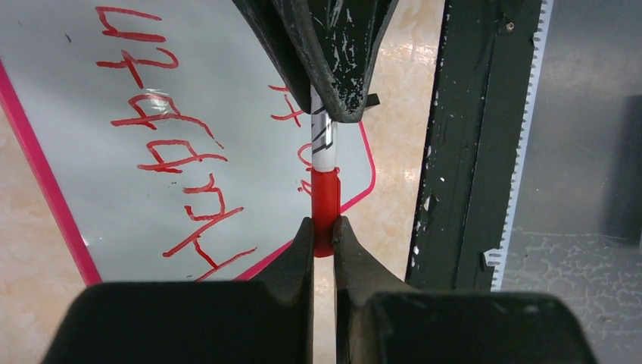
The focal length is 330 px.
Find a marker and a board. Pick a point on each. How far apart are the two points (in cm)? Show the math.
Marker: at (326, 183), depth: about 13.4 cm
Board: at (161, 125), depth: about 19.4 cm
Difference across the image: about 10.4 cm
Depth difference = 19.4 - 13.4 = 6.0 cm
Total distance = sqrt(difference across the image^2 + depth difference^2) = sqrt(10.4^2 + 6.0^2) = 12.0 cm
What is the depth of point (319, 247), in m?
0.142
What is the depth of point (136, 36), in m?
0.189
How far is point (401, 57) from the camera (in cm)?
38.4
